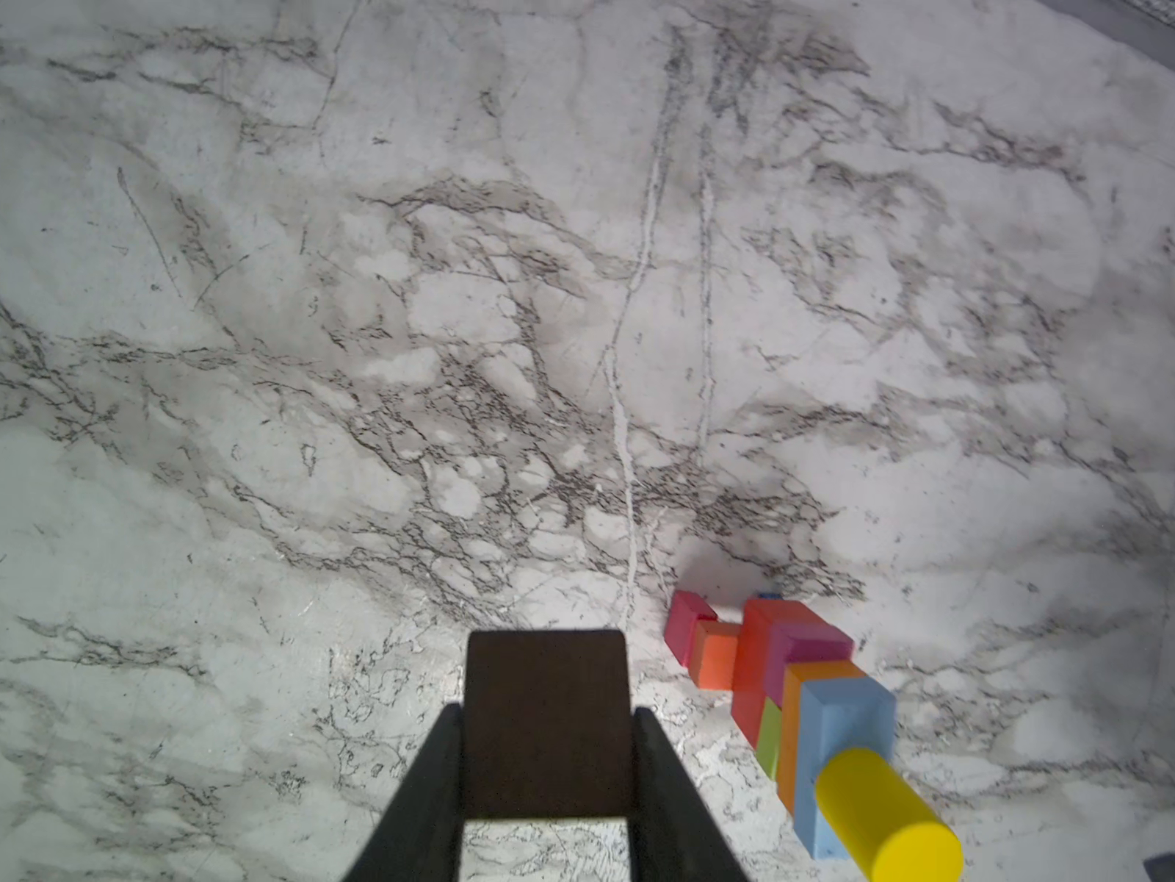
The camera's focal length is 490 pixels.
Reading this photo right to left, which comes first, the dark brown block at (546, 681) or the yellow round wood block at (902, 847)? The yellow round wood block
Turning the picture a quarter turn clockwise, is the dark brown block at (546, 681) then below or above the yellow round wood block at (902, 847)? Above
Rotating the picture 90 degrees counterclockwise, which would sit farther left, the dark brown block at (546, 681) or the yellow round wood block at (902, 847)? The dark brown block
